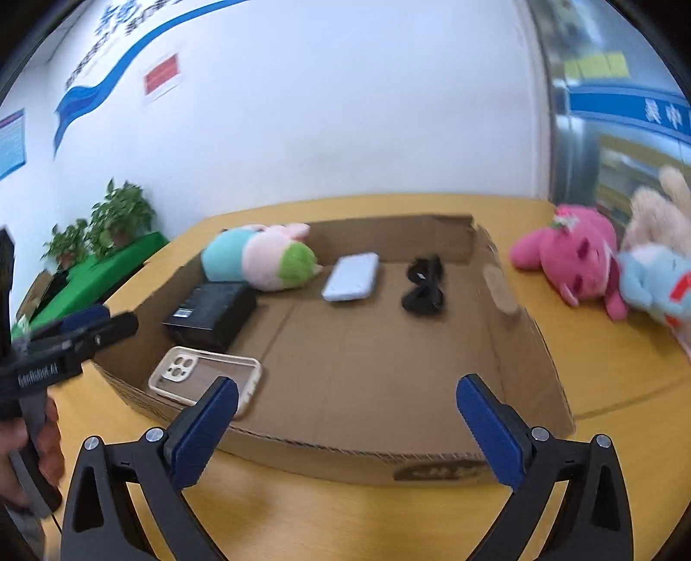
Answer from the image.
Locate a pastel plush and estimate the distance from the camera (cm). (x=259, y=256), 34.9 cm
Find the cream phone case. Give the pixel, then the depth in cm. (x=203, y=375), 27.1 cm
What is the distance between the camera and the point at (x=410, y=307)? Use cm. It's roughly 31.4 cm from the lens.
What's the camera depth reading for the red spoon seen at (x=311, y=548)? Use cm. I can't answer that: there isn't a red spoon in the photo.
